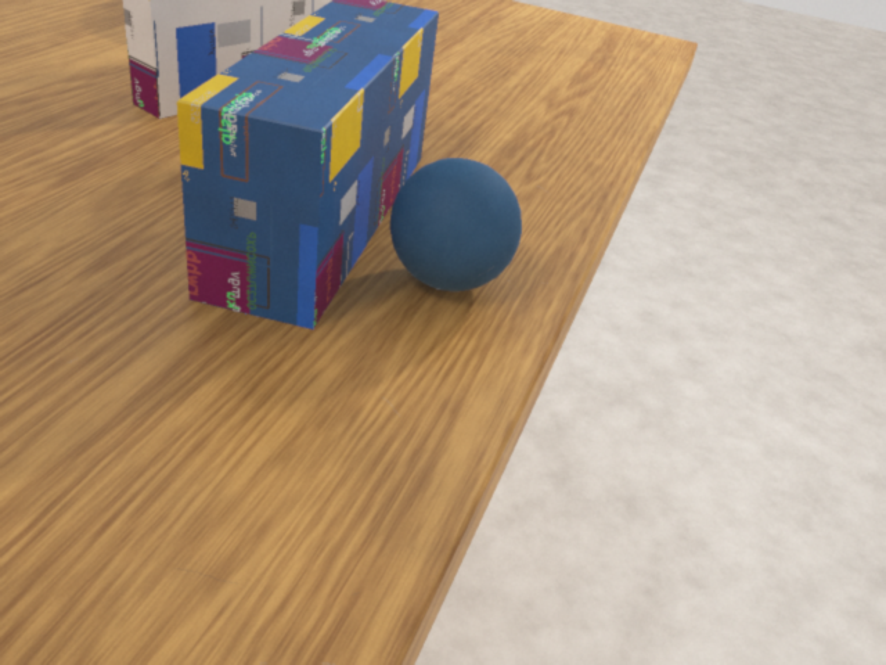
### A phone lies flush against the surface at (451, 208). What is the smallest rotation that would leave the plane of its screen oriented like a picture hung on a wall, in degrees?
40

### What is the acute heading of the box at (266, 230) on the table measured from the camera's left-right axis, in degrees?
78

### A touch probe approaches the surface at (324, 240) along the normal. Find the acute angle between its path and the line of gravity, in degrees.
90

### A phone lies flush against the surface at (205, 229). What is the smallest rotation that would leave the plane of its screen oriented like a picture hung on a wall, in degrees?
0

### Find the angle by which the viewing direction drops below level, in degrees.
35

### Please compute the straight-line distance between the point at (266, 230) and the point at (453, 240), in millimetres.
85

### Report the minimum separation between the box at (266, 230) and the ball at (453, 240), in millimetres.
16

